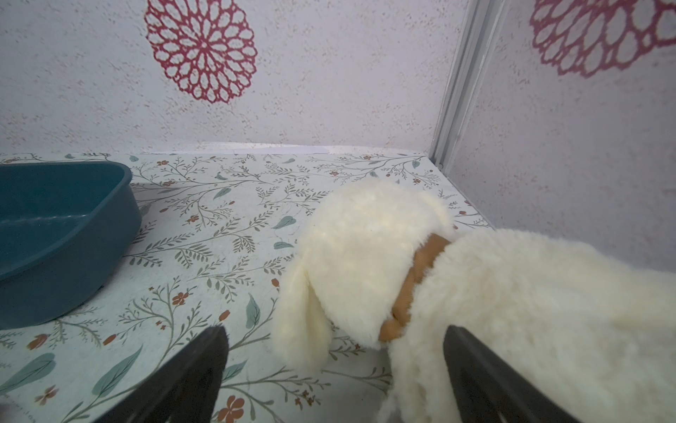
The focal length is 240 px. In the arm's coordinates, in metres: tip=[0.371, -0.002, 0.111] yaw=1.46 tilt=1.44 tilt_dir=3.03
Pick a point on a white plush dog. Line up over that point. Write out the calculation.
White plush dog: pixel (530, 293)
Going straight down, the gripper lands: below the image
Offset right in the image ≈ 0.089 m
Offset up in the image ≈ 0.020 m
Image right, in the arm's axes = (cos(yaw), sin(yaw)) = (cos(1.46), sin(1.46)) = (0.111, 0.994)
Image up, in the arm's axes = (-sin(yaw), cos(yaw)) = (-0.994, 0.111)
Move = offset right · image right + offset up · image up = 0.089 · (0.111, 0.994) + 0.020 · (-0.994, 0.111) = (-0.010, 0.091) m
Target = tip + move = (0.371, -0.002) + (-0.010, 0.091) = (0.361, 0.089) m
Length of the move = √((-0.010)² + 0.091²) = 0.092 m
Lined up before moving (within 0.02 m)? 0.092 ≥ 0.02, so no
